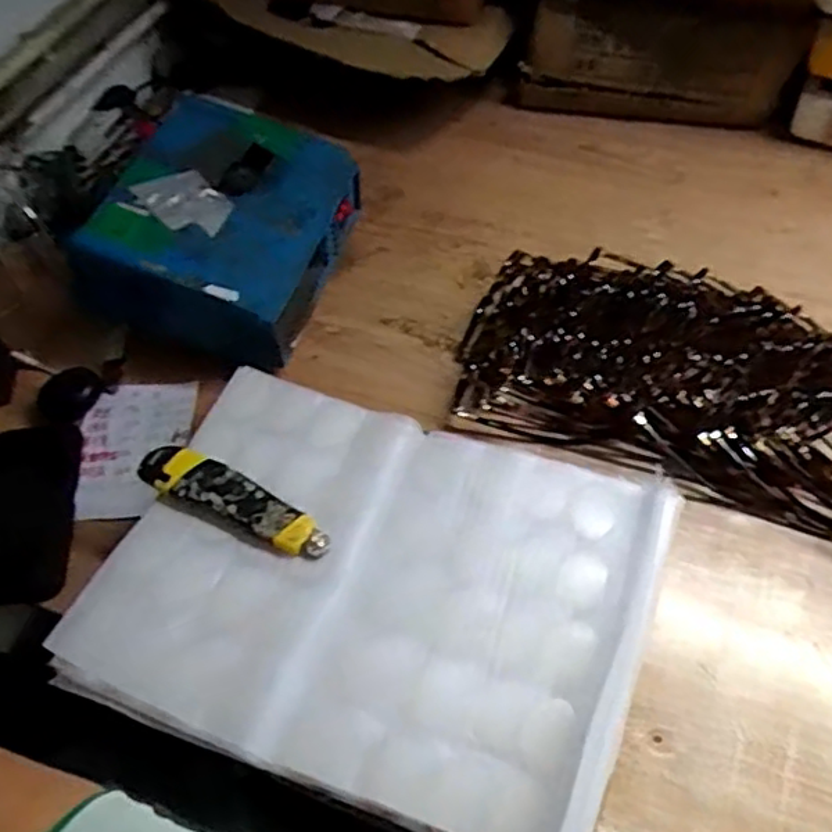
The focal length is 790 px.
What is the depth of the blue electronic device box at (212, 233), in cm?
77.7
